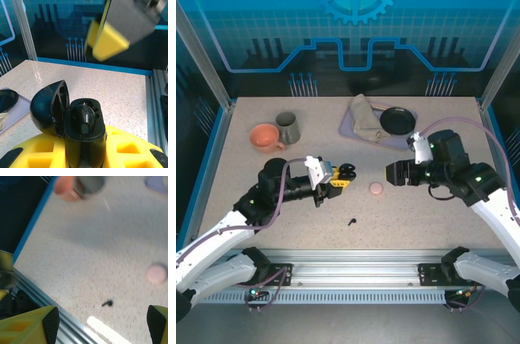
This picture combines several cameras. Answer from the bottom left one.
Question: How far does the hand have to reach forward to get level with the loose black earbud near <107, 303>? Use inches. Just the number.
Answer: 8.8

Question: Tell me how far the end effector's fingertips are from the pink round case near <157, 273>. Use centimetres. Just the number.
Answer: 27.4

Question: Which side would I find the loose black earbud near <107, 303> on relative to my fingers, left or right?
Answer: right

